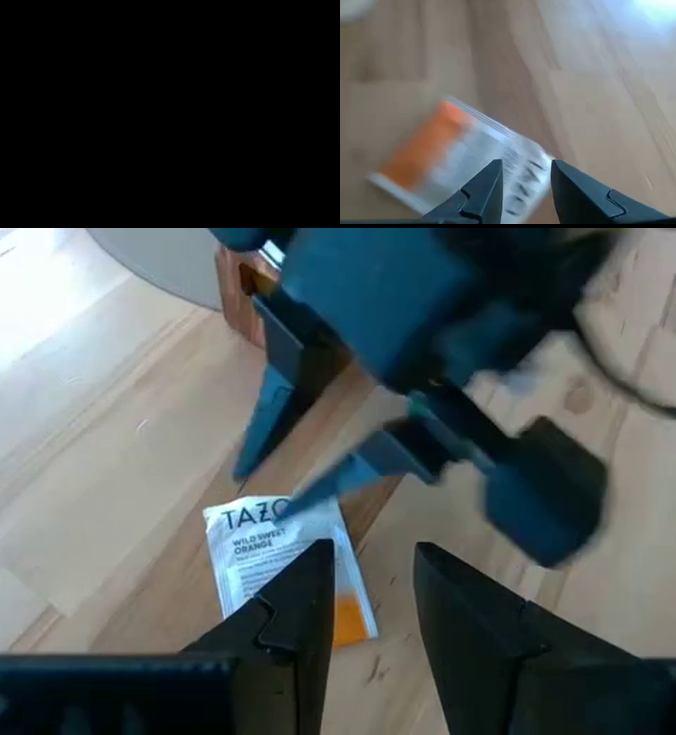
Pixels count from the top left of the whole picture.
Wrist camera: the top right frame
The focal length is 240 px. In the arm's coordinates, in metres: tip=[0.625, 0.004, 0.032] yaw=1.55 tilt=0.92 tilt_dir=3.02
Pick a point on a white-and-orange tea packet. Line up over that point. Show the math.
White-and-orange tea packet: at (457, 164)
Going straight down, the gripper lands at: (523, 184)
Offset right in the picture ~ -0.035 m
Offset up in the picture ~ 0.008 m
Picture right, in the arm's axes = (cos(yaw), sin(yaw)) = (cos(1.55), sin(1.55)) = (0.021, 1.000)
Picture up, in the arm's axes = (-sin(yaw), cos(yaw)) = (-1.000, 0.021)
Move = offset right * picture right + offset up * picture up = -0.035 * (0.021, 1.000) + 0.008 * (-1.000, 0.021) = (-0.009, -0.035) m
Goal = tip + move = (0.625, 0.004) + (-0.009, -0.035) = (0.616, -0.031) m
Distance to move = sqrt((-0.009)**2 + (-0.035)**2) = 0.036 m
Lined up to begin with (within 0.02 m)? 0.036 >= 0.02, so no
